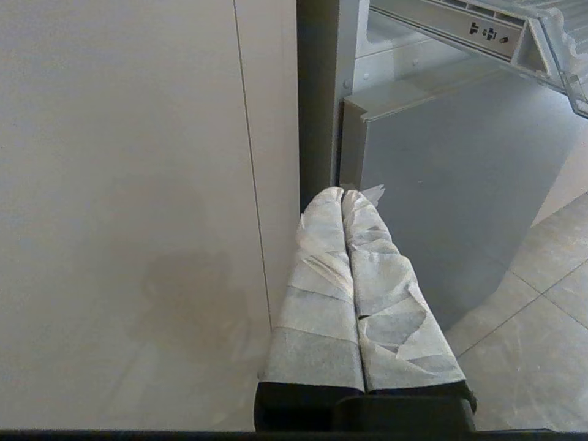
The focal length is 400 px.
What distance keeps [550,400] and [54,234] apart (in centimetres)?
115.8

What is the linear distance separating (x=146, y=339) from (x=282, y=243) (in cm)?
22.6

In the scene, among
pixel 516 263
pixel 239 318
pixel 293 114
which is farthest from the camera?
pixel 516 263

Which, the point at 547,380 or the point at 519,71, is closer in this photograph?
the point at 519,71

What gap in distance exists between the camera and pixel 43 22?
0.28 m

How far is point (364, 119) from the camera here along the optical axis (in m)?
0.43

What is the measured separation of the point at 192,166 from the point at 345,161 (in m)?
0.18

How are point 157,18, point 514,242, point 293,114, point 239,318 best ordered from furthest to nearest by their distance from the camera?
point 514,242
point 239,318
point 293,114
point 157,18

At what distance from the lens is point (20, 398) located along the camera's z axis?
0.48m

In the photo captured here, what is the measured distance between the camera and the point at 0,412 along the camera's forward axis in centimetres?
47.9

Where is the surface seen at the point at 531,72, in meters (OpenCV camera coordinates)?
(0.202, -0.126, 0.331)

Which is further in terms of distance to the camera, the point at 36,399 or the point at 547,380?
the point at 547,380

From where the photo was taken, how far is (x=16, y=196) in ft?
1.12

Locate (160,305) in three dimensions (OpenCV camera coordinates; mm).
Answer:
(-172, 110, 517)

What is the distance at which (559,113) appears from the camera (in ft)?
2.25

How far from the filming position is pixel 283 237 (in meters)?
0.58

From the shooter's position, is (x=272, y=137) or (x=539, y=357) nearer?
(x=272, y=137)

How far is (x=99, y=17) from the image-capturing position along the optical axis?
0.977ft

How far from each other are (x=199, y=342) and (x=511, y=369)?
2.874 ft

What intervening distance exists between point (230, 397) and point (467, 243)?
56.9cm

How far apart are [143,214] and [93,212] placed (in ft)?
0.16

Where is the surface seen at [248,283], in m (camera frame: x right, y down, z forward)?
(-0.067, 0.095, 0.596)

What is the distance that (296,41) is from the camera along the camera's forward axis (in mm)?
404
